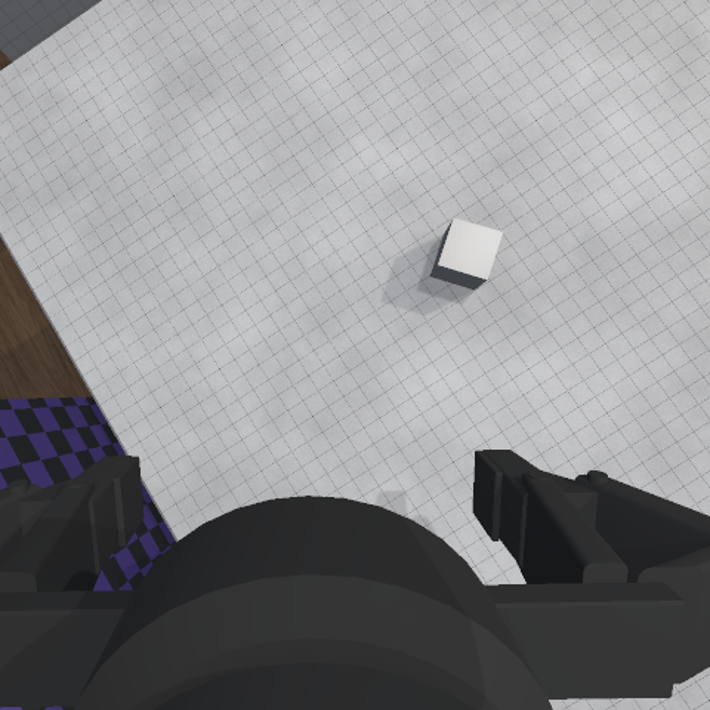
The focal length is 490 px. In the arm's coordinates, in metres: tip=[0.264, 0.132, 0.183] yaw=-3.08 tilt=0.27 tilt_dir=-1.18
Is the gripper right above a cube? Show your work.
Cube: at (466, 253)
Where the gripper would land: (322, 451)
Error right in the image ≈ 0.066 m
Error up in the image ≈ 0.088 m
Image right, in the arm's axes = (cos(yaw), sin(yaw)) = (cos(-3.08), sin(-3.08)) = (-0.998, -0.062)
Image up, in the arm's axes = (-sin(yaw), cos(yaw)) = (0.062, -0.998)
Move = error right × image right + error up × image up = 0.066 × (-0.998, -0.062) + 0.088 × (0.062, -0.998) = (-0.060, -0.092) m
Target = tip + move = (0.264, 0.132) + (-0.060, -0.092) = (0.204, 0.040) m
Distance to move = √((-0.060)² + (-0.092)²) = 0.110 m
Lined up (within 0.02 m)? 0.110 ≥ 0.02, so no
